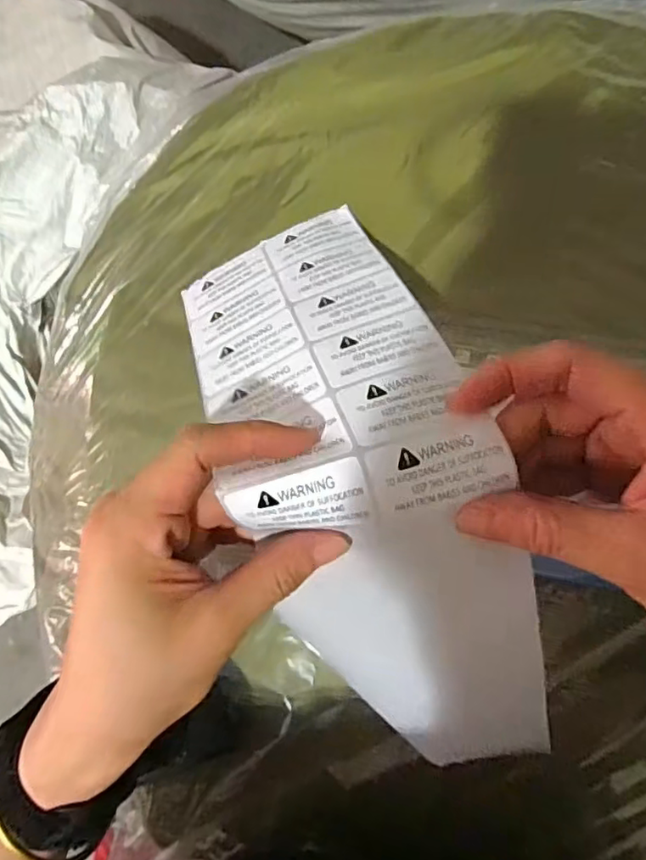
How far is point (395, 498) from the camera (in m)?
0.21
